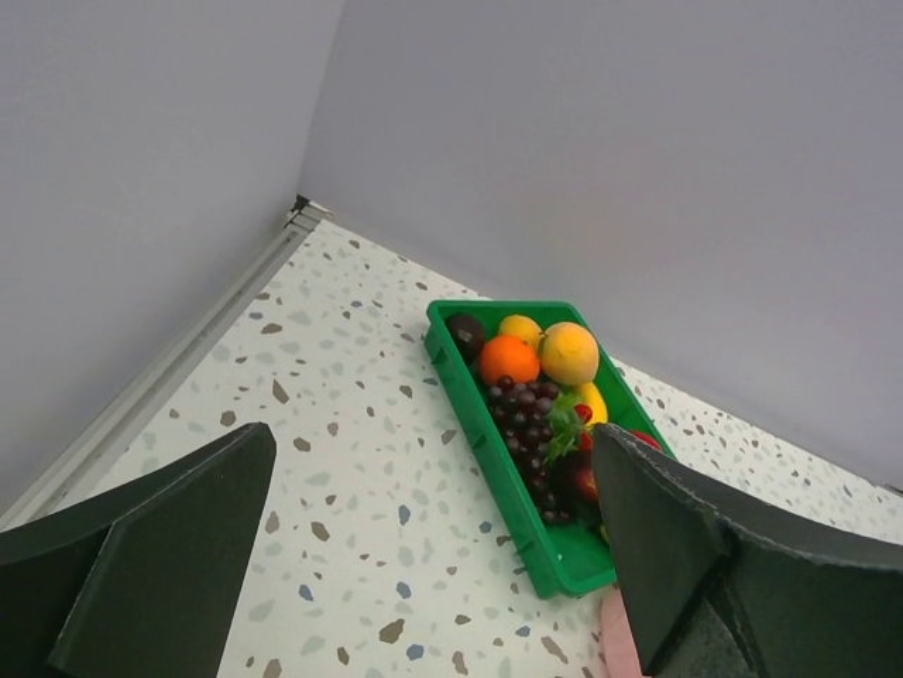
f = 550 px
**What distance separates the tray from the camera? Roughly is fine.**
Around 59 cm.

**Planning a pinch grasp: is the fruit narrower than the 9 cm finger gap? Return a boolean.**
true

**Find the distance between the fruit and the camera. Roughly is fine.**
Around 66 cm.

